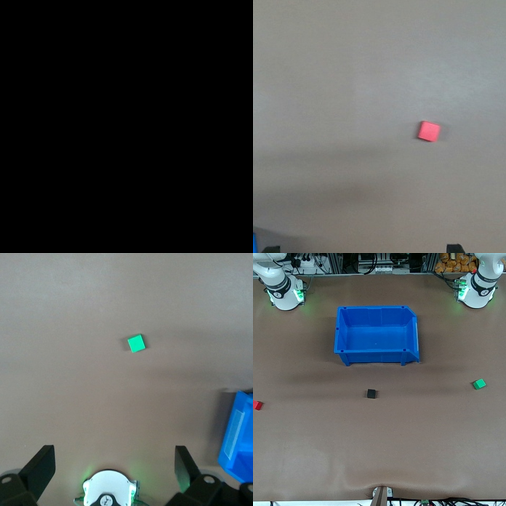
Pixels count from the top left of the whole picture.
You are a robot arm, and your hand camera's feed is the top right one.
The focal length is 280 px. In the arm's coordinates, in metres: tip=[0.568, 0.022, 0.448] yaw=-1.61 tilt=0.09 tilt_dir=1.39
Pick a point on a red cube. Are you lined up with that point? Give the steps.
Red cube: pixel (429, 131)
Spot straight below the gripper: (393, 154)
Gap right in the image ≈ 0.074 m
Gap up in the image ≈ 0.050 m
Image right, in the arm's axes = (cos(yaw), sin(yaw)) = (cos(-1.61), sin(-1.61)) = (-0.039, -0.999)
Image up, in the arm's axes = (-sin(yaw), cos(yaw)) = (0.999, -0.039)
Move = gap right × image right + gap up × image up = 0.074 × (-0.039, -0.999) + 0.050 × (0.999, -0.039) = (0.047, -0.076) m
Goal = tip + move = (0.568, 0.022) + (0.047, -0.076) = (0.615, -0.054) m
Length of the move = √(0.047² + (-0.076)²) = 0.089 m
Lined up (within 0.02 m)? 0.089 ≥ 0.02, so no
